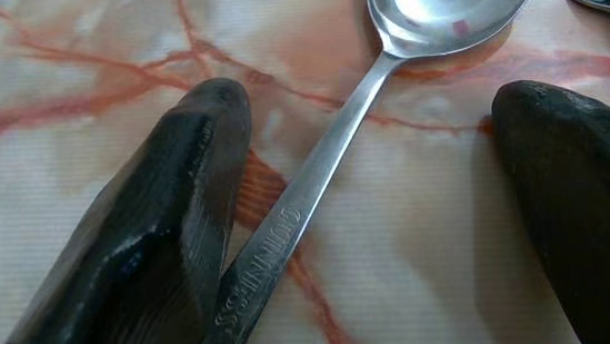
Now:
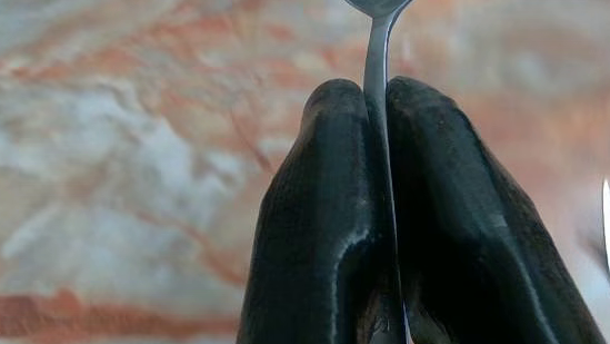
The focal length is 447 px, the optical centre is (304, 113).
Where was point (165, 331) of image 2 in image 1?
out of view
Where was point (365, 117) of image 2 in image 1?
on the gripper
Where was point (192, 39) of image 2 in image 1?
out of view
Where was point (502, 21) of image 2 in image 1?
out of view
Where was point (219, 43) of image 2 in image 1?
out of view
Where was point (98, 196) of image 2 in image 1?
out of view
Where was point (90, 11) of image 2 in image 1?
out of view
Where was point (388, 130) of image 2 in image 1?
on the gripper
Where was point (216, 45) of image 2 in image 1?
out of view
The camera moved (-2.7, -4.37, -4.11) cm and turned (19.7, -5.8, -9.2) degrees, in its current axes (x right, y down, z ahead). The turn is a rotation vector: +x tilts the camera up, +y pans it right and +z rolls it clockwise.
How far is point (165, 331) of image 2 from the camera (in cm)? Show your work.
Same point in image 1: out of view, so can't triangulate
Estimated depth ≈ 14.7 cm
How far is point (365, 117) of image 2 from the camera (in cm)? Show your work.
Same point in image 1: it moves with the camera, so can't triangulate
Estimated depth ≈ 7.9 cm
